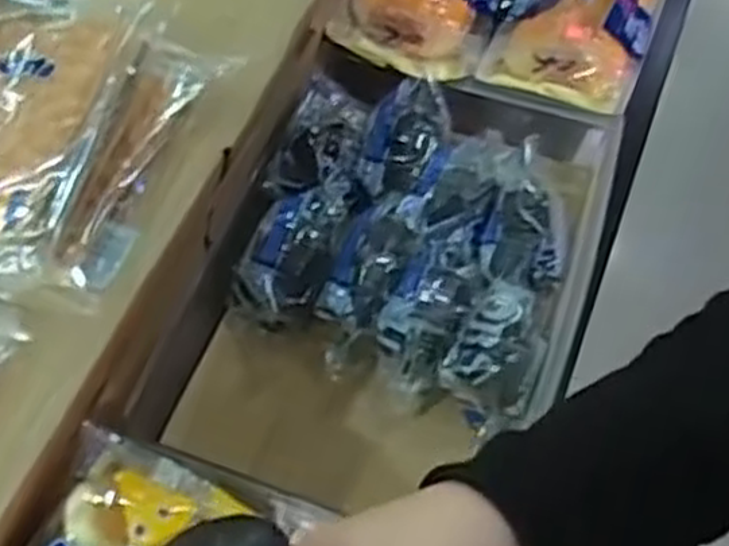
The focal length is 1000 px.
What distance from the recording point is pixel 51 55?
466mm

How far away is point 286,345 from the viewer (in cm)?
61.7

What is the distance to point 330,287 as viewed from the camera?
1.927ft

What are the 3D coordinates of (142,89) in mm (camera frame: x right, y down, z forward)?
(-109, -90, 484)

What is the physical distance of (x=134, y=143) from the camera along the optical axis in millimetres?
473

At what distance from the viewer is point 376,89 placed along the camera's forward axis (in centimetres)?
66.6

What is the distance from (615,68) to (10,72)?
14.20 inches

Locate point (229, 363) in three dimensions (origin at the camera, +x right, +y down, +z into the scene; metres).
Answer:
(-0.081, 0.054, 0.598)

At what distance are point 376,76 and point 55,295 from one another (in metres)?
0.306

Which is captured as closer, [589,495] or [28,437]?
[589,495]

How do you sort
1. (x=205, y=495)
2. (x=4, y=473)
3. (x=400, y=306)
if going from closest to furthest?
(x=4, y=473) < (x=205, y=495) < (x=400, y=306)

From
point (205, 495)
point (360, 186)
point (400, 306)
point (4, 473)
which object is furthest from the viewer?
point (360, 186)

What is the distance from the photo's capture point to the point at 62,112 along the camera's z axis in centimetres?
44.8

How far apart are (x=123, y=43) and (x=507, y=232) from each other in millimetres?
253

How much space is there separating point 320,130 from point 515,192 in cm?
12.8

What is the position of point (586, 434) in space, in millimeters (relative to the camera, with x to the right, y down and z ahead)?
(76, 55, 347)

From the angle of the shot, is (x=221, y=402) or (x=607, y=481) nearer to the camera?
(x=607, y=481)

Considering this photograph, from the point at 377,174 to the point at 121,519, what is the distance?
0.936 feet

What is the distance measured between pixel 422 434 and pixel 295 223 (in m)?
0.147

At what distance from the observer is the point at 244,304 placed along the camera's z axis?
605mm

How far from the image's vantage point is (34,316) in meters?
0.419

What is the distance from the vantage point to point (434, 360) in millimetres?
571

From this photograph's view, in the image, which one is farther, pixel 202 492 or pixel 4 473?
pixel 202 492
